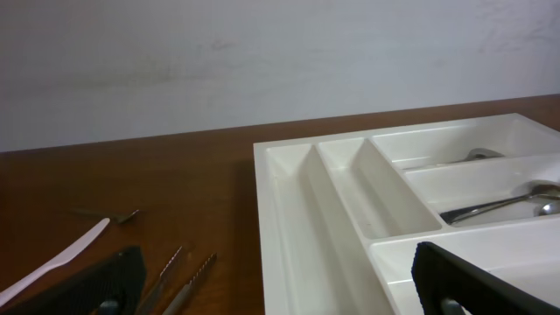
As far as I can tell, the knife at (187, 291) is 0.278 m from the camera.
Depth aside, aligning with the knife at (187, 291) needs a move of 0.091 m left and 0.168 m down.
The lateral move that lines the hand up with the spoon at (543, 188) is 0.339 m right.
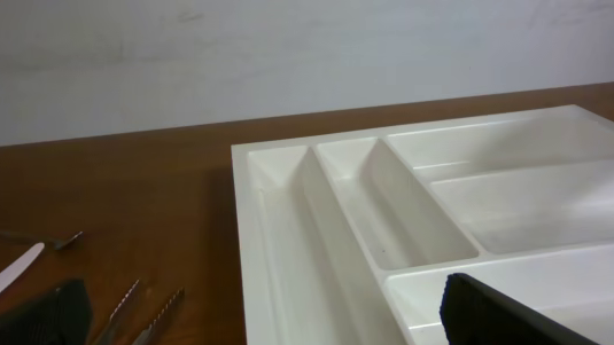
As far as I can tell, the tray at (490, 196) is 0.365 m from the camera.
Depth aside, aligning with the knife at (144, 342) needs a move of 0.093 m left and 0.169 m down.
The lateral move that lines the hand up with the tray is 0.219 m right.
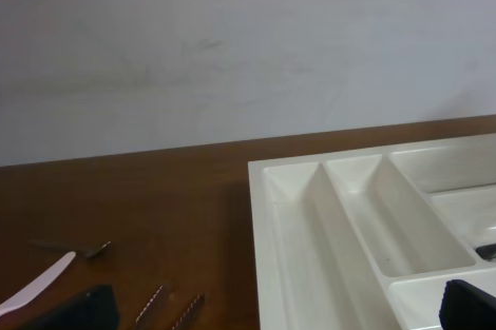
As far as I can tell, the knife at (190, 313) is 0.300 m from the camera.
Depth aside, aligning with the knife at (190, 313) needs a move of 0.080 m left and 0.166 m down.
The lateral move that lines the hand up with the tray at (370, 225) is 0.101 m right.
